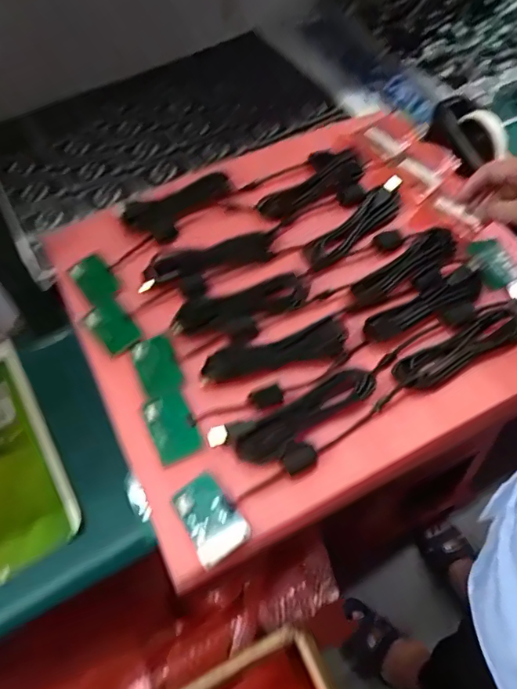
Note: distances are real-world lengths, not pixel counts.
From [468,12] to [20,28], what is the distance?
72.1cm

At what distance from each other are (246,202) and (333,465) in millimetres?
340

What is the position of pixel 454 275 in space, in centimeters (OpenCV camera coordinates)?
(21.1, -7.4, 55.4)

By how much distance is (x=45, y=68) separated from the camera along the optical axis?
2.476 feet

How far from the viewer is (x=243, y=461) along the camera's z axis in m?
0.464

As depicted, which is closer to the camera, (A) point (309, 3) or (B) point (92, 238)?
(B) point (92, 238)

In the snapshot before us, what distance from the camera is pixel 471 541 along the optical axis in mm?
1162

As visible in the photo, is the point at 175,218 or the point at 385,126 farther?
the point at 385,126

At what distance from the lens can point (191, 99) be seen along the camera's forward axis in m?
0.888

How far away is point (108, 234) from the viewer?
24.17 inches

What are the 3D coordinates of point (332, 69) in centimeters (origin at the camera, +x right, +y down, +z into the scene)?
(14.0, -52.1, 97.5)

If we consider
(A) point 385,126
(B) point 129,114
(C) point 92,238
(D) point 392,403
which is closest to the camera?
(D) point 392,403

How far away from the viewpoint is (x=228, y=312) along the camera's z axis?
54.4 cm

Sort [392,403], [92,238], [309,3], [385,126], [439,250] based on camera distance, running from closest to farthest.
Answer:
[392,403] → [439,250] → [92,238] → [385,126] → [309,3]

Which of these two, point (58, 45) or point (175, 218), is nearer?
point (175, 218)

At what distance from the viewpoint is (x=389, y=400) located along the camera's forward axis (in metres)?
0.484

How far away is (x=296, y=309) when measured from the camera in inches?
21.58

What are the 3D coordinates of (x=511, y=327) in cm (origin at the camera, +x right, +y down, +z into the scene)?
(25.7, -1.7, 52.4)

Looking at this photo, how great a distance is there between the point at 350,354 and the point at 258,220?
0.210m

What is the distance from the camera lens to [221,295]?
0.558m

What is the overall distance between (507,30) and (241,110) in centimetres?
47.6

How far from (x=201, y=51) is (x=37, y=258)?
0.576m

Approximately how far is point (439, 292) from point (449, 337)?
0.055m
